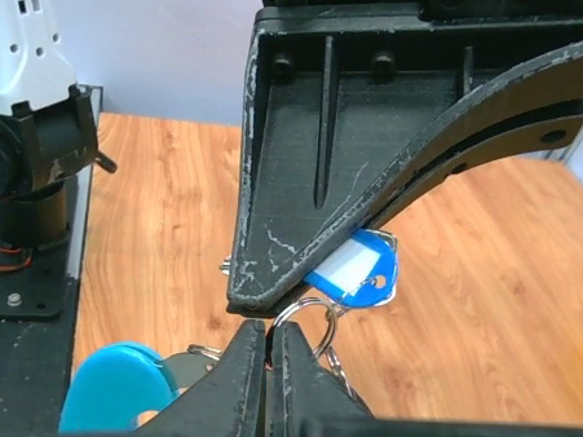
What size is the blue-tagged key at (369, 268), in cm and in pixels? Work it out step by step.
Actual size ≈ 2.4 cm
Opposite edges: (333, 301), (396, 245)
Apparent size = √((396 - 333)² + (301 - 245)²) = 84 px
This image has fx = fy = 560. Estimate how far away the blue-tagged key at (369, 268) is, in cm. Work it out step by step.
Distance from the camera = focal length · actual size / apparent size = 560 · 2.4 / 84 = 16.0 cm
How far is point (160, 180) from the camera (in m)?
0.625
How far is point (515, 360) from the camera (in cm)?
53.3
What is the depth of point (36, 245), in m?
0.483
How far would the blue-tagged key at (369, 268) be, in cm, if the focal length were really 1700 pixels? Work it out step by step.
Distance from the camera = focal length · actual size / apparent size = 1700 · 2.4 / 84 = 48.6 cm
